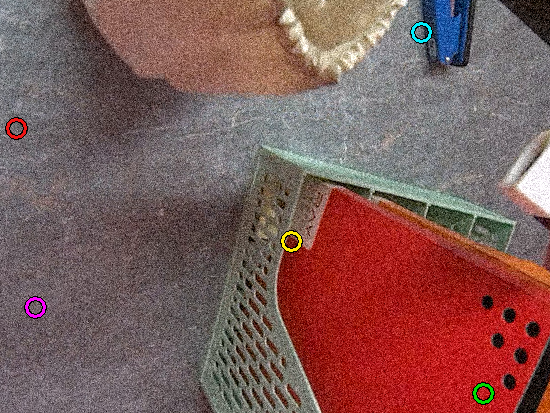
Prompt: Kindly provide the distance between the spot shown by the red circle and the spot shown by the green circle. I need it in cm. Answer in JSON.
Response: {"answer_cm": 37.7}

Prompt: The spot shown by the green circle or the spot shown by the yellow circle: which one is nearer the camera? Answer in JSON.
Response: {"answer": "spot shown by the green circle"}

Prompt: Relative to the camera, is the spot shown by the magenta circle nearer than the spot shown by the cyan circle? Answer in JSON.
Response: {"answer": true}

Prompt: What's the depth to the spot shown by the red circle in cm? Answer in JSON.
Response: {"answer_cm": 38.1}

